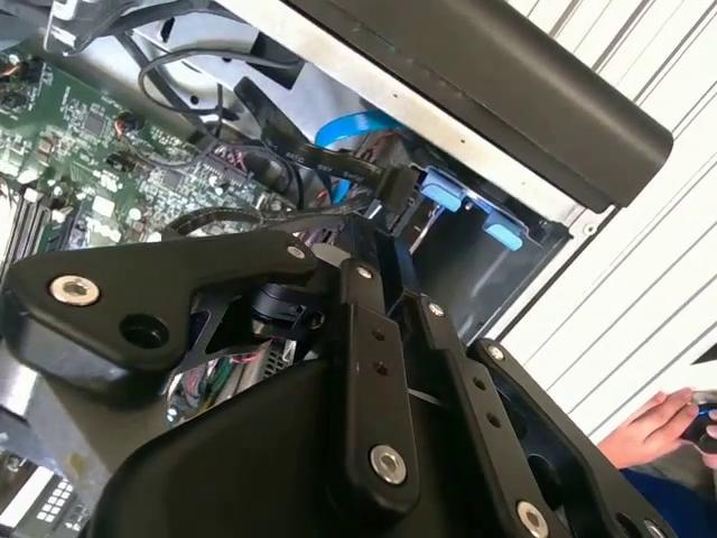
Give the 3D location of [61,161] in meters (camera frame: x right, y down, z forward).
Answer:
(-0.207, -0.074, 0.307)

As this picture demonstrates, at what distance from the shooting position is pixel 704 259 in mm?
352

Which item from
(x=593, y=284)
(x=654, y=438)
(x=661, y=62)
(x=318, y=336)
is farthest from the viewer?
(x=654, y=438)

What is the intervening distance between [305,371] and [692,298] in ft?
1.34

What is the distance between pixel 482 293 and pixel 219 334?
146mm

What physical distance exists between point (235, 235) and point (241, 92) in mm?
83

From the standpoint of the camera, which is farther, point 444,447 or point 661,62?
point 661,62

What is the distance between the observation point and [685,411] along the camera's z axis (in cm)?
54.8

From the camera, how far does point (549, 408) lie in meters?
0.10

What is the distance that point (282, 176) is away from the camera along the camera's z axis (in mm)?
313

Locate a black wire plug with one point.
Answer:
[392, 187]

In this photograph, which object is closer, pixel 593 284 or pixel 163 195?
pixel 163 195

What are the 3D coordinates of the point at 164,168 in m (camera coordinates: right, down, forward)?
(-0.134, -0.068, 0.306)

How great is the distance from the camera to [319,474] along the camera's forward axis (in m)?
0.07

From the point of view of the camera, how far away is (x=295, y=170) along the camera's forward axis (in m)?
0.31

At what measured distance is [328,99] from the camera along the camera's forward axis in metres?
0.21

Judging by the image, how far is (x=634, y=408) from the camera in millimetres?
430

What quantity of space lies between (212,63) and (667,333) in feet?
1.36
